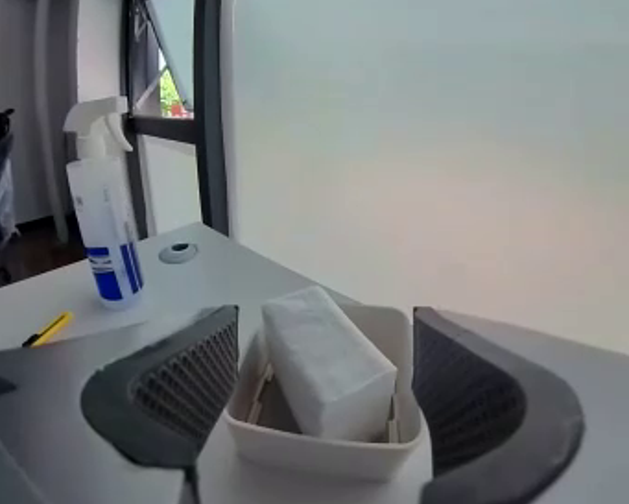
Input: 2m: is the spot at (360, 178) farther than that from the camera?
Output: No.
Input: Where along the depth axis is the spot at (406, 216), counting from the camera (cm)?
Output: ~62.9cm.
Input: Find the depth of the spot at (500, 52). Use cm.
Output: ~36.6cm.
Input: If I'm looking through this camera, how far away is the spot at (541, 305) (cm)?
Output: ~50.9cm.
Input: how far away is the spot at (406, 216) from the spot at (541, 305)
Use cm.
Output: ~35.7cm.
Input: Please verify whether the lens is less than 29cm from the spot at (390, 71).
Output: No.
